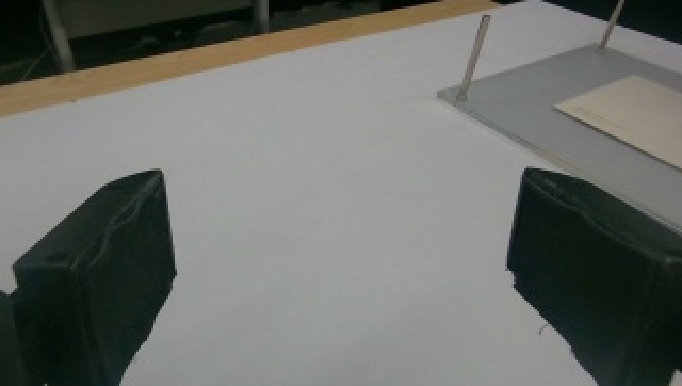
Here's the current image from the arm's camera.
The spot at (599, 250) — depth? Answer in centimeters.
Answer:
8.1 centimeters.
The spot at (180, 380) — depth? Answer in centimeters.
Answer:
17.8 centimeters.
The spot at (610, 227) — depth? Answer in centimeters.
Answer:
8.0 centimeters.
The spot at (653, 203) — depth? Answer in centimeters.
Answer:
30.8 centimeters.
The spot at (538, 56) — depth? Answer in centimeters.
Answer:
50.5 centimeters.
